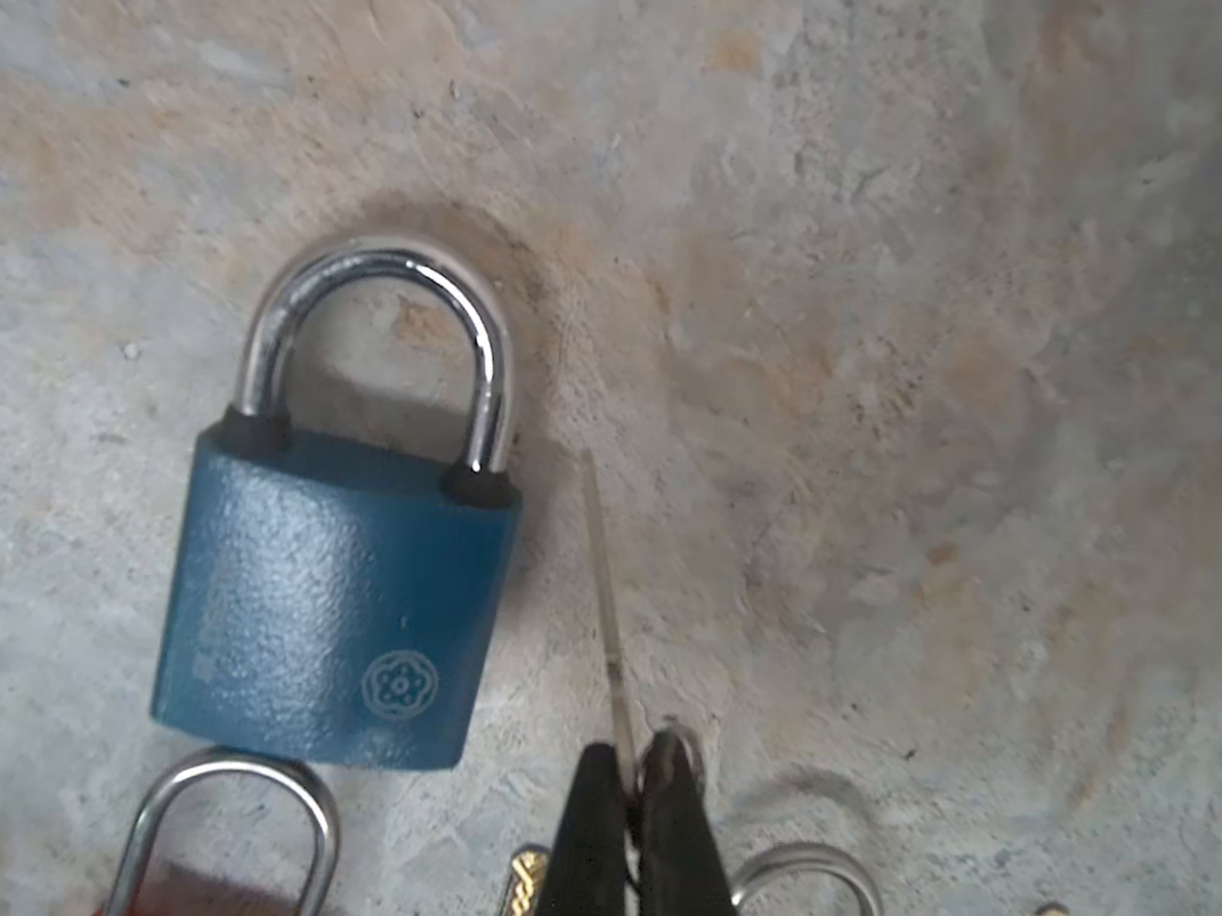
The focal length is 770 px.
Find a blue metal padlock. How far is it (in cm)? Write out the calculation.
Pixel: (344, 545)
Endpoints: (192, 471), (516, 527)
Size in the image = √((516 − 192)² + (527 − 471)²) = 329 px
Physical size ≈ 4.3 cm
Depth = focal length × physical size / size in the image = 770 × 4.3 / 329 = 10.1 cm
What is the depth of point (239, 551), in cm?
10.2
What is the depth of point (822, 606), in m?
0.13
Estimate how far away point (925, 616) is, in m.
0.13
